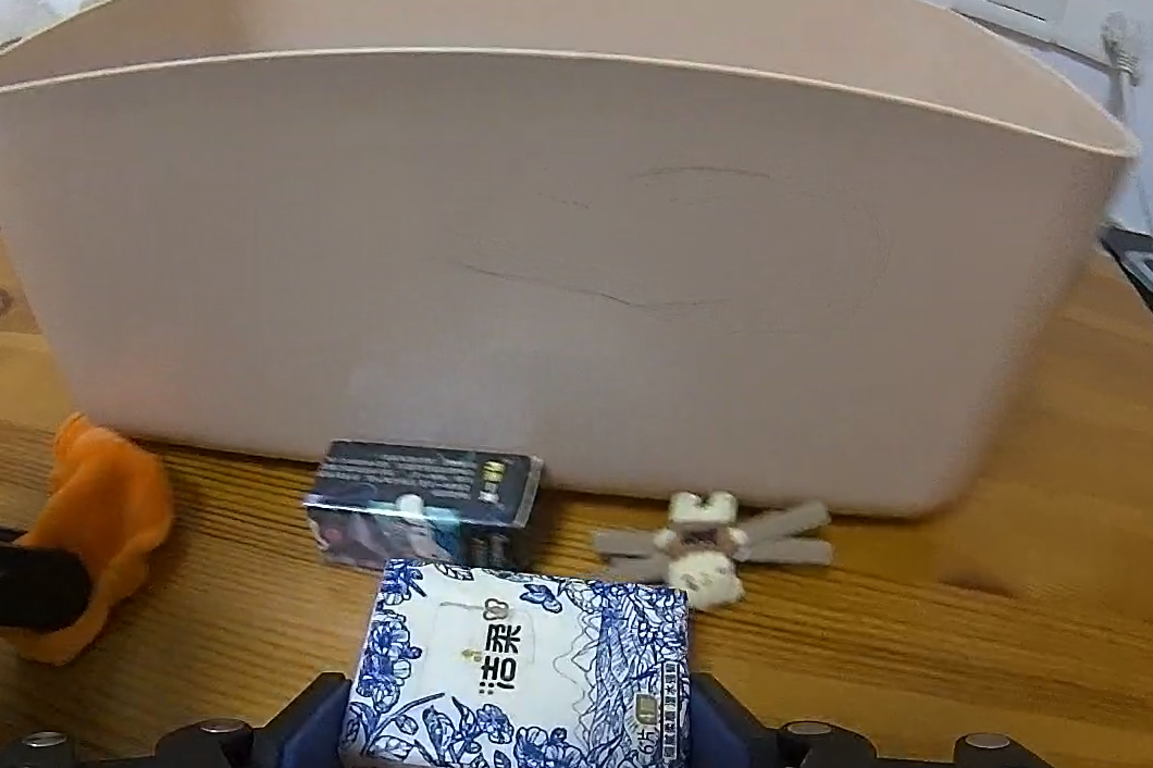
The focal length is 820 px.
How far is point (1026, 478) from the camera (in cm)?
22.9
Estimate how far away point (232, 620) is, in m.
0.19
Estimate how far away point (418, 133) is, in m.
0.14
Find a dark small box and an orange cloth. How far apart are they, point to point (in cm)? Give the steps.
Dark small box: at (381, 503), depth ~ 18.6 cm
Orange cloth: at (109, 512), depth ~ 18.5 cm
Offset in the image plane ~ 7.0 cm
Depth offset = 18.6 - 18.5 = 0.1 cm
Total distance = sqrt(offset in the image plane**2 + depth offset**2) = sqrt(7.0**2 + 0.1**2) = 7.0 cm
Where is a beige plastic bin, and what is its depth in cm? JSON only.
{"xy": [659, 223], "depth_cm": 14.5}
